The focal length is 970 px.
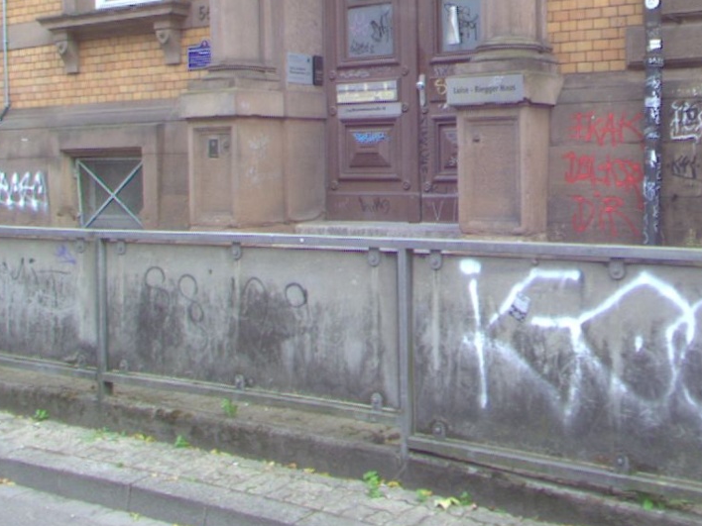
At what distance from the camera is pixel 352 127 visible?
28.5 ft

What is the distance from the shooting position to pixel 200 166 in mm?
8372

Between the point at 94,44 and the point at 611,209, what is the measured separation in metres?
5.70

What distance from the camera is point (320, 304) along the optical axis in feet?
15.1

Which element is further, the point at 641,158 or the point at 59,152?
the point at 59,152

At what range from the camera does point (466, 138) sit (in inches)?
267

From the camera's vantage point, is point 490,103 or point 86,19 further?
point 86,19

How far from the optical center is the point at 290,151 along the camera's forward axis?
8478 mm

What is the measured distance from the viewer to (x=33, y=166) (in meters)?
10.2

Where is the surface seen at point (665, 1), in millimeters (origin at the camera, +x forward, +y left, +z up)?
(6246, -2122, 1692)

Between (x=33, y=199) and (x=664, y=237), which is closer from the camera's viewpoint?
(x=664, y=237)

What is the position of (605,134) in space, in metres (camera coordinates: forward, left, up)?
(6.46, -1.74, 0.84)

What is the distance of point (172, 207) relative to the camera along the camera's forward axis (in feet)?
29.6

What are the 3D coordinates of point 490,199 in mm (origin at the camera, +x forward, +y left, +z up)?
(6742, -980, 421)

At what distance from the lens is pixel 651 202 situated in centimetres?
611

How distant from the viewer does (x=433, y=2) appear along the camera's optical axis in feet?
26.4

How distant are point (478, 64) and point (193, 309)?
272cm

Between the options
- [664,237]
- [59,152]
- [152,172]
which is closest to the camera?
[664,237]

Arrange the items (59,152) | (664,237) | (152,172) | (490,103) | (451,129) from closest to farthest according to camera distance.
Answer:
(664,237)
(490,103)
(451,129)
(152,172)
(59,152)

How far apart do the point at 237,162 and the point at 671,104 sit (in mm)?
3602

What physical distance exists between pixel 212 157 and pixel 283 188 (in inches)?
25.4

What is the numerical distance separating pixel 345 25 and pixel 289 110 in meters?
0.94

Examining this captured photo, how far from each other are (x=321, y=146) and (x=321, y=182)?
319 mm
